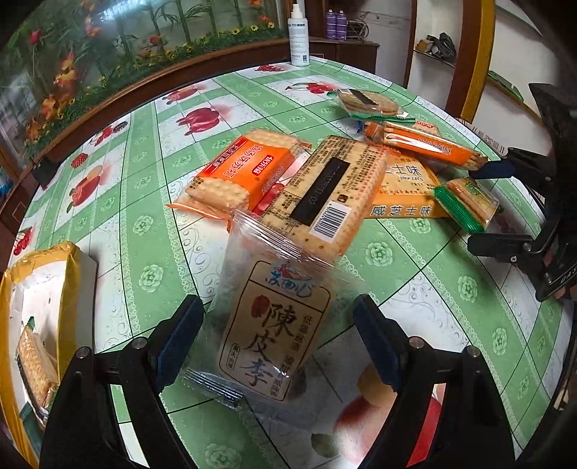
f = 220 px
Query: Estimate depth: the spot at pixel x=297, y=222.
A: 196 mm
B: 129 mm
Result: B
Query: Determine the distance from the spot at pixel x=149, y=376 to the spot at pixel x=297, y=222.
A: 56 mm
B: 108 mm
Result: B
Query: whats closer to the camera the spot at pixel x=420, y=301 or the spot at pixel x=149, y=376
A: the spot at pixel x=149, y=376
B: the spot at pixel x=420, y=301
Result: A
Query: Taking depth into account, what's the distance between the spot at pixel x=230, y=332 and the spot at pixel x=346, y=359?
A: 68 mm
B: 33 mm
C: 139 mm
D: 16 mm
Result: A
